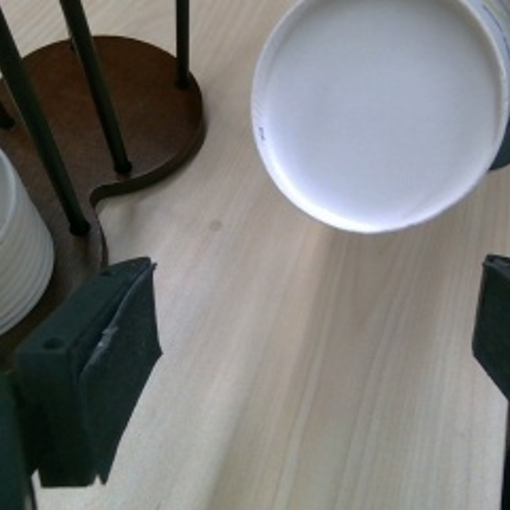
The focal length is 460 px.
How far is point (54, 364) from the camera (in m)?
0.06
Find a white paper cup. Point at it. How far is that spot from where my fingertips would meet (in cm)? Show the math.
Where the fingertips would meet: at (311, 285), depth ≈ 11.4 cm
White paper cup: at (389, 79), depth ≈ 9.5 cm
Forward = object depth - fingertip depth = 9.5 - 11.4 = -1.9 cm
Right of the fingertips ≈ 1.5 cm
Down from the fingertips ≈ -4.4 cm
Total distance = √(forward² + right² + down²) = √((-1.9)² + 1.5² + (-4.4)²) = 5.0 cm
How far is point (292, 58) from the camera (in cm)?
10.1
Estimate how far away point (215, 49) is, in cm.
28.5
